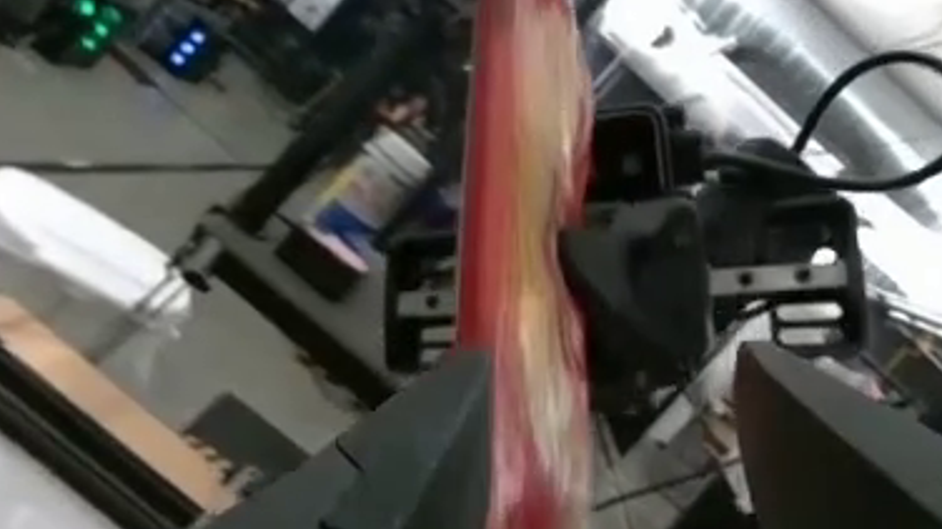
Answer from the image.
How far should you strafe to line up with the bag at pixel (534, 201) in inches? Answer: Left by 0.5 in
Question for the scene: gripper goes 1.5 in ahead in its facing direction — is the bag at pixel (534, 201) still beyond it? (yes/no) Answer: Yes
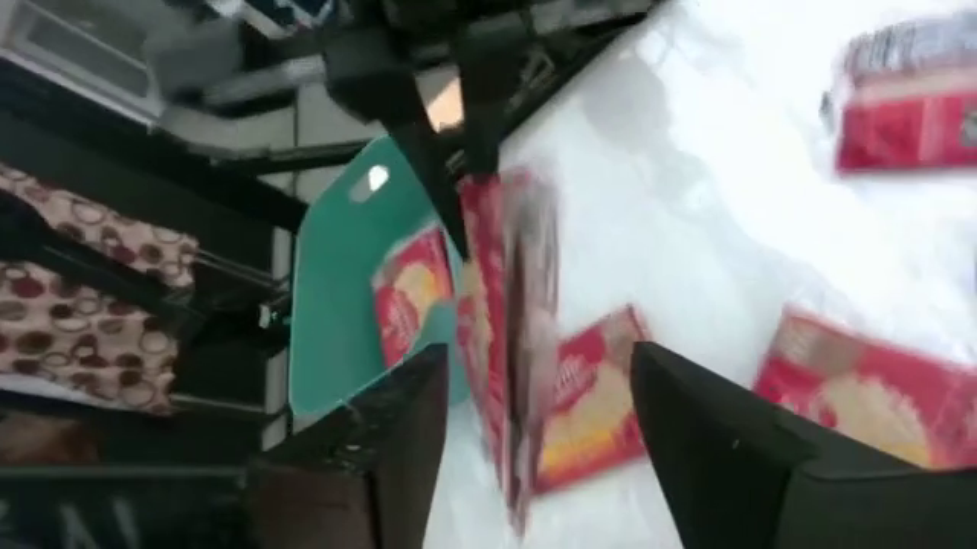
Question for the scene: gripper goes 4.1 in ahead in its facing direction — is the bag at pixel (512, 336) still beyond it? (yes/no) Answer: No
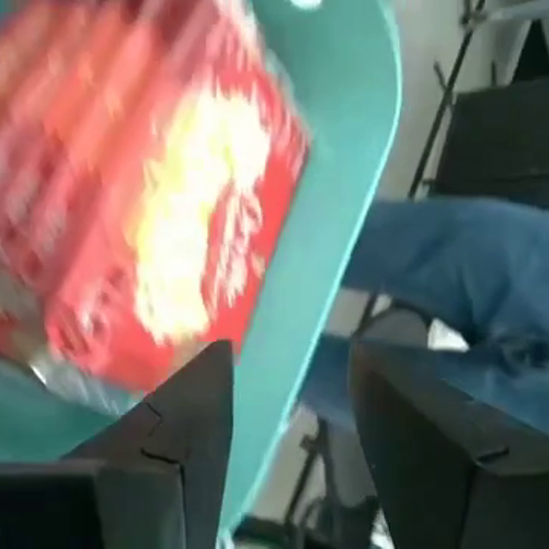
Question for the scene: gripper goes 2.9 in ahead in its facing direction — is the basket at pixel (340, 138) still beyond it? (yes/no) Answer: Yes
